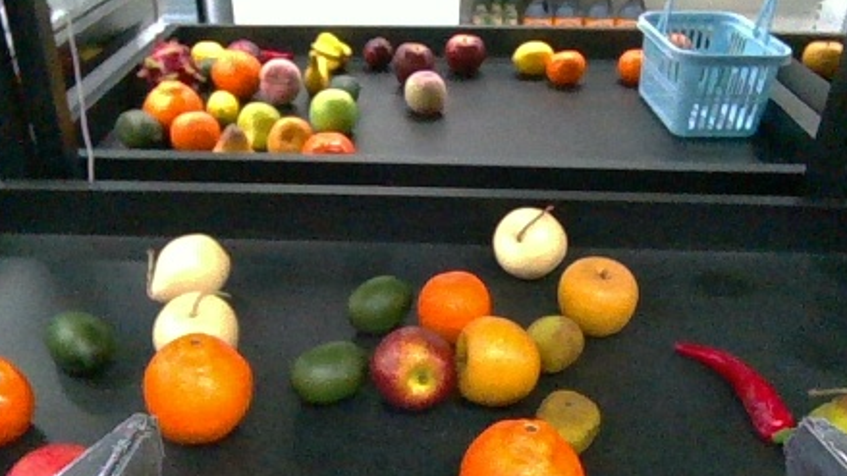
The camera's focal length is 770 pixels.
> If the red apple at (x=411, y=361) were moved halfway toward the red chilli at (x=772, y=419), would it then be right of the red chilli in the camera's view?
no
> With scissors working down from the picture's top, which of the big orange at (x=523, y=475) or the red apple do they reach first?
the red apple
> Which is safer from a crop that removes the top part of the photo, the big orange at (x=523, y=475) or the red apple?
the big orange
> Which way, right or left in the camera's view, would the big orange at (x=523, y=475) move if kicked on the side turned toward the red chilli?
left
